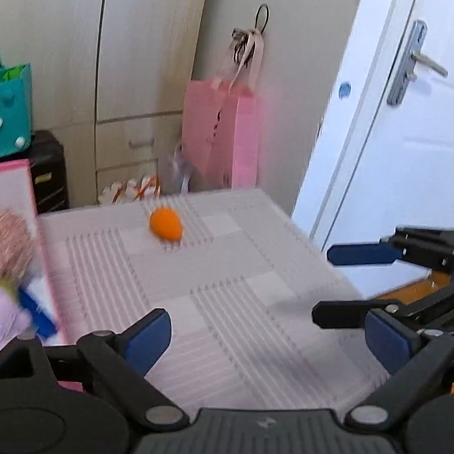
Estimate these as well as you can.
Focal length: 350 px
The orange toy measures 4.7 cm across.
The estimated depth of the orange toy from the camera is 45.0 cm.
